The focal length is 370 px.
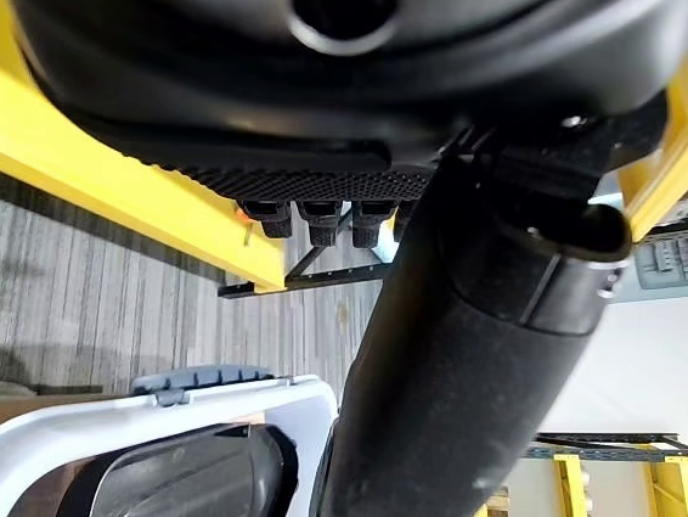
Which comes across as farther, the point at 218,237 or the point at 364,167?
the point at 218,237

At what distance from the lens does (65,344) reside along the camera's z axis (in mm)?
614

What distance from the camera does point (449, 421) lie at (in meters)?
0.079

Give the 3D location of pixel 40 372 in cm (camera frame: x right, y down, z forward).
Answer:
(-46.9, 17.7, 57.5)

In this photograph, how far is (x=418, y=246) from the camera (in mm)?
74

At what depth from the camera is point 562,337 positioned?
68 mm

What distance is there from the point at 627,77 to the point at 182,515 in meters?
0.383

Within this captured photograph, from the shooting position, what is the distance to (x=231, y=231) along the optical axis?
736mm

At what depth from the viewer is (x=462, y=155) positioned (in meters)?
0.064

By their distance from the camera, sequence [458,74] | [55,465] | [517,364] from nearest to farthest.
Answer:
[458,74]
[517,364]
[55,465]

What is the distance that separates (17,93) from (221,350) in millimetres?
691

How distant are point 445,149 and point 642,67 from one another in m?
0.027

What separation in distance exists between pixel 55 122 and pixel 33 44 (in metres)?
0.514

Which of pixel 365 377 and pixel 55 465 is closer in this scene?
pixel 365 377

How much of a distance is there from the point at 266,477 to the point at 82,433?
0.235m

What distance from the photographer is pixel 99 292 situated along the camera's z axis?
26.85 inches

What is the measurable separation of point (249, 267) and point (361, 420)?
28.46 inches

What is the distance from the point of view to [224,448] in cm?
34.5

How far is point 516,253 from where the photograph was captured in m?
0.063

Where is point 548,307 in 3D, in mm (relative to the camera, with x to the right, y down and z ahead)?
(37, 9, 65)

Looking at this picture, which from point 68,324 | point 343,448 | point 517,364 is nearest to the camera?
point 517,364

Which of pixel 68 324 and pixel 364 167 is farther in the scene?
pixel 68 324

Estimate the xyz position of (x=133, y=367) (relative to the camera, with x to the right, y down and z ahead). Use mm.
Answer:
(-411, 214, 722)
